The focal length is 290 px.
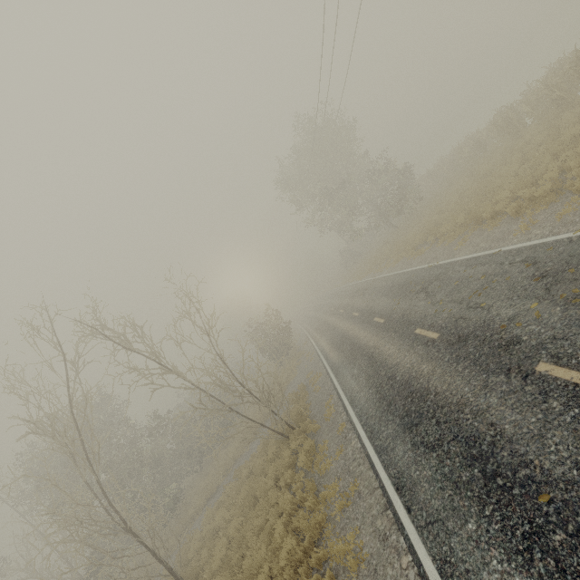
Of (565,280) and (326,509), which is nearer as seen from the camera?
(565,280)

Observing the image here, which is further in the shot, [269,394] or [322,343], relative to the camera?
[322,343]

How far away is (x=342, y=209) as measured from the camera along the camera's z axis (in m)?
26.7

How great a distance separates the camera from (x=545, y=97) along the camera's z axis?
16.5m

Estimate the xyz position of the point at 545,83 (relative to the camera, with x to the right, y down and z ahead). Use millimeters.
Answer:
(13298, -10747, 15117)

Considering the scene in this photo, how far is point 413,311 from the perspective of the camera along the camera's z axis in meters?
11.4

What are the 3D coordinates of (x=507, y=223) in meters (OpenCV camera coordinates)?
(8.02, -2.46, 10.71)

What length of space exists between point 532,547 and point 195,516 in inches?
854

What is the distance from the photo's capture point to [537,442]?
4211mm

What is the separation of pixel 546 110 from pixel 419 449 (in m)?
19.3

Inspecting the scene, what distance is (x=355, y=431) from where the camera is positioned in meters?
9.11

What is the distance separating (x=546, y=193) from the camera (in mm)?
9219

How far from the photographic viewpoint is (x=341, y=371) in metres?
13.9

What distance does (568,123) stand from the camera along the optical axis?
11.9 metres

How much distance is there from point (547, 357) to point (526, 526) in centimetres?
272

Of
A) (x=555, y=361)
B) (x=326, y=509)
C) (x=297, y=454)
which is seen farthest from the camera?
(x=297, y=454)

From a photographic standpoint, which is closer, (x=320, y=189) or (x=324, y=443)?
(x=324, y=443)

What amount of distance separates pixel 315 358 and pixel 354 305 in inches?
189

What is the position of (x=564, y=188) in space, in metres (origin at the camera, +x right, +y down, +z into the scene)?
(8.54, -3.18, 9.04)

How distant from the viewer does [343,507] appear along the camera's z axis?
23.4 feet

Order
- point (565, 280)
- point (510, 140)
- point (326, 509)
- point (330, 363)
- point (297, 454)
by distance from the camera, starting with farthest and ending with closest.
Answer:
point (510, 140)
point (330, 363)
point (297, 454)
point (326, 509)
point (565, 280)

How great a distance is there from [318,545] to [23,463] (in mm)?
24617
